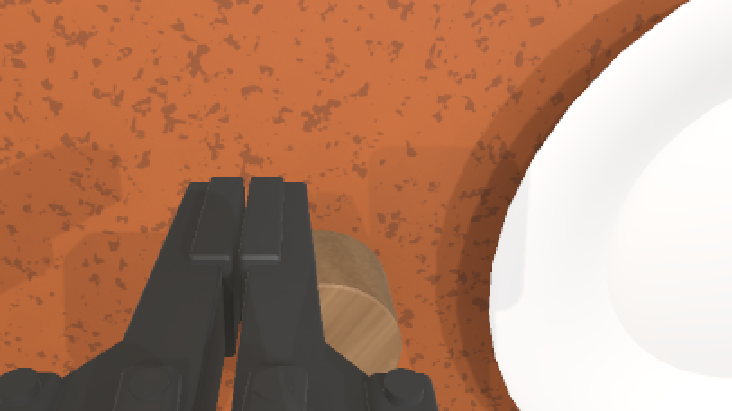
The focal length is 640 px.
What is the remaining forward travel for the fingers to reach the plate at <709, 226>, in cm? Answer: 8.6 centimetres
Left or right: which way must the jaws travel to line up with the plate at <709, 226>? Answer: right
